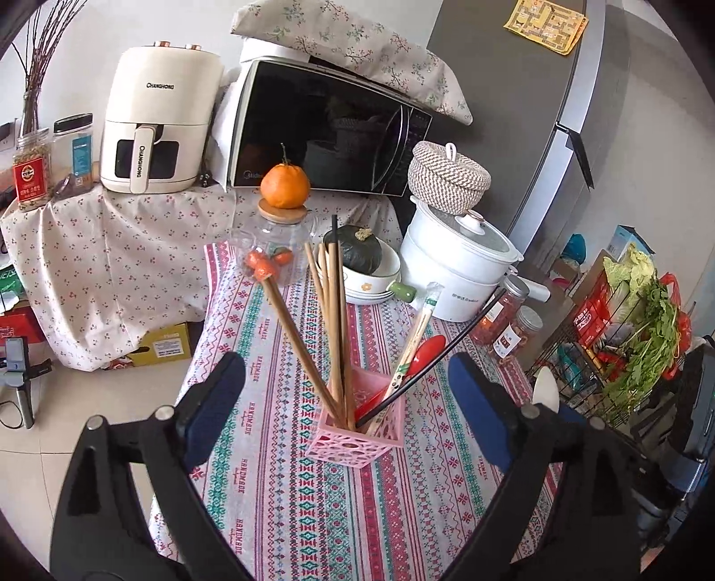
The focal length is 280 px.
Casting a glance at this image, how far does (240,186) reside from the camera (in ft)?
1.51

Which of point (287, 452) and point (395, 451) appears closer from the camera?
point (287, 452)

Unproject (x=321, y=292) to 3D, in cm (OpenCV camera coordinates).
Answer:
(-1.8, 0.8, 20.8)

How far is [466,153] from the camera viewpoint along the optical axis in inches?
27.23

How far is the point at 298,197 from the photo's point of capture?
0.41 meters

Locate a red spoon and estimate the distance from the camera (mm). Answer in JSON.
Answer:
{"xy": [425, 353], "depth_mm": 246}

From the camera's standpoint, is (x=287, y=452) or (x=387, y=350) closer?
(x=287, y=452)

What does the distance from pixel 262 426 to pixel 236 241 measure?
29.8 centimetres

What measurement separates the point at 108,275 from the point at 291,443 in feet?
1.64

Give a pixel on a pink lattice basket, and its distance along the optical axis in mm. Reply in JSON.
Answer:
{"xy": [358, 436], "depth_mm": 198}

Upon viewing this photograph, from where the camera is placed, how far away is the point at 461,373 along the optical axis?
0.10 m

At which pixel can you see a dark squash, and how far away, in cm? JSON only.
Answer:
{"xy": [358, 255], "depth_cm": 44.7}

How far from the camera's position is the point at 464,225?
0.48 m

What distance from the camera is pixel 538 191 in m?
0.54

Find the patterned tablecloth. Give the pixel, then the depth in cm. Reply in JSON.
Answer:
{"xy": [286, 492], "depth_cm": 21.6}

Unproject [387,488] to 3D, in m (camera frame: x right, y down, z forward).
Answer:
(0.048, 0.234, 0.244)

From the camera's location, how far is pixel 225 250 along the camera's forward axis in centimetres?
53.5

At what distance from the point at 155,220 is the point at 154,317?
20.9cm

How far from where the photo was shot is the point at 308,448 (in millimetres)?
242

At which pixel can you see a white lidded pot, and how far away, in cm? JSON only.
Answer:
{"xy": [456, 264], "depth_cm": 44.0}

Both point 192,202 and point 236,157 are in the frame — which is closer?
point 236,157

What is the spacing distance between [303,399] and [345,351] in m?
0.13
